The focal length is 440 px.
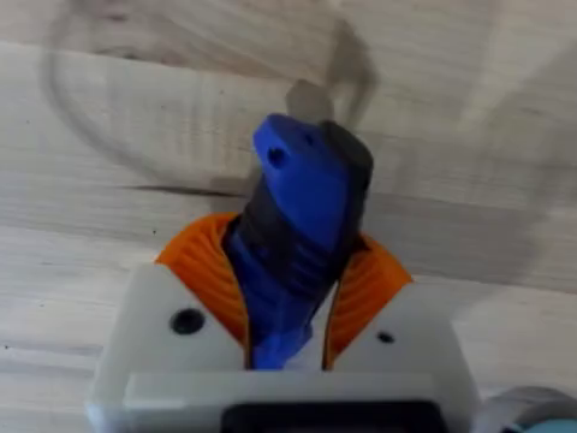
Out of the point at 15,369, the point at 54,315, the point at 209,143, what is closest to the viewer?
the point at 209,143

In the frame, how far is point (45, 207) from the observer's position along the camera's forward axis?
0.22 metres

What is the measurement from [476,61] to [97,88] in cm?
16.0

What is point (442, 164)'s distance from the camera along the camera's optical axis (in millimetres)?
207

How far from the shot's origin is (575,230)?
0.23 m

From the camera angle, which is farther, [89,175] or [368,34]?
[89,175]

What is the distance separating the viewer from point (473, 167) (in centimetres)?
20.8

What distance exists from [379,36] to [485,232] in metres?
0.12

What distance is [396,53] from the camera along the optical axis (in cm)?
18.1

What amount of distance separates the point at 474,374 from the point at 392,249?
11.5 cm

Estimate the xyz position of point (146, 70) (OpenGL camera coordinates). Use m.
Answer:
(-0.060, 0.062, -0.183)

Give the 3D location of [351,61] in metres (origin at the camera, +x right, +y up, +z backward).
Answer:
(0.026, 0.064, -0.182)

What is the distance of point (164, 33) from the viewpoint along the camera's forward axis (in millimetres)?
176

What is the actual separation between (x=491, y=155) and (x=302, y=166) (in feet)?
0.32

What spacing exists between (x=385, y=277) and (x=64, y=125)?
0.15m

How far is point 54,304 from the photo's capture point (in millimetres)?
248

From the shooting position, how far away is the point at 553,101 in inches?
7.56

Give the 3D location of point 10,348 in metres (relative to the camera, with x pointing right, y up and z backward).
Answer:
(-0.169, -0.080, -0.264)

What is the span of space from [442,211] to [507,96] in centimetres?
6.0

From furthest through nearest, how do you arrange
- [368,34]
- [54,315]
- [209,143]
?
[54,315] > [209,143] > [368,34]

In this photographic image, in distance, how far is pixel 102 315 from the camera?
0.25 meters

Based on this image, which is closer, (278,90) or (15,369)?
(278,90)
